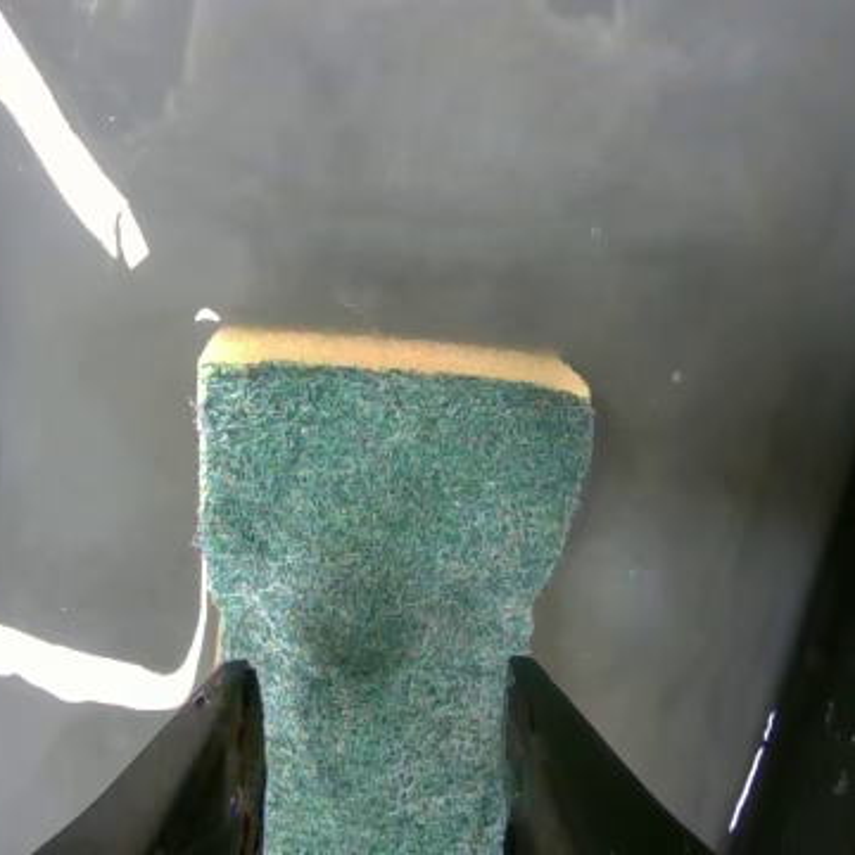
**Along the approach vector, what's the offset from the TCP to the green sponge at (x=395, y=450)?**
Approximately 0.019 m.

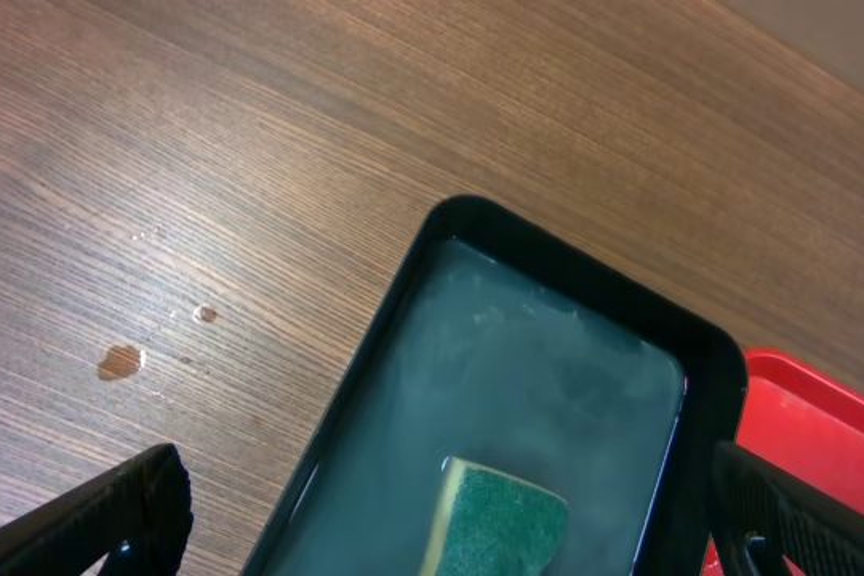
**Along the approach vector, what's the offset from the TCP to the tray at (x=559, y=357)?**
Approximately 0.169 m.

